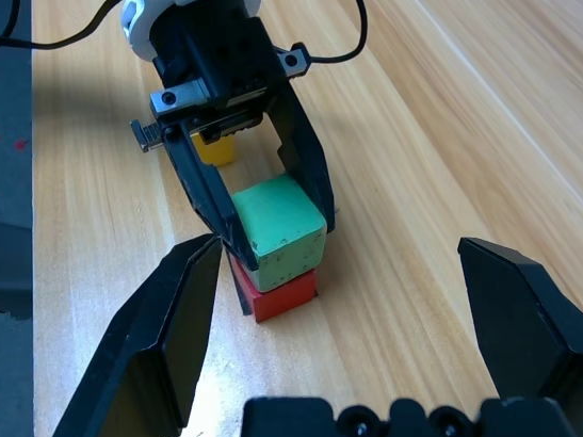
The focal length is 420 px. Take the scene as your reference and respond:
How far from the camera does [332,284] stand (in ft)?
0.909

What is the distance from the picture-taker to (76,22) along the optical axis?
435mm

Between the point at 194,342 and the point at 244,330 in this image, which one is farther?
the point at 244,330

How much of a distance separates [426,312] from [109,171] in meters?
0.258

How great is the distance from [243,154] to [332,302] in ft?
0.476

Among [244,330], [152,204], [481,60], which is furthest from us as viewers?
[481,60]

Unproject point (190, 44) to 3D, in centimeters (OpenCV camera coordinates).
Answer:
(-4.6, -7.9, 19.3)

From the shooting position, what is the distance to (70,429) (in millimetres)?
65

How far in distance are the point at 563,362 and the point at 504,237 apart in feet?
0.784

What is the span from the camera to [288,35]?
1.388 feet

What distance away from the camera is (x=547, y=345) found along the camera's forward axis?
82 mm

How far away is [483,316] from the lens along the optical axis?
4.39 inches

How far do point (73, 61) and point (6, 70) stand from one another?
57.91 inches

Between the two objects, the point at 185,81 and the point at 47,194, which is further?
the point at 47,194

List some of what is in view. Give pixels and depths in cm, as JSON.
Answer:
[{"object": "green block", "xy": [280, 231], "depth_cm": 21.1}]

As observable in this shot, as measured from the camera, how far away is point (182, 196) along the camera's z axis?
0.319 m

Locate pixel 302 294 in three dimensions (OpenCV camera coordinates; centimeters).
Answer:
(0.7, 4.7, 25.8)

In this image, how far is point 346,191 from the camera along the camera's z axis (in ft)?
1.052
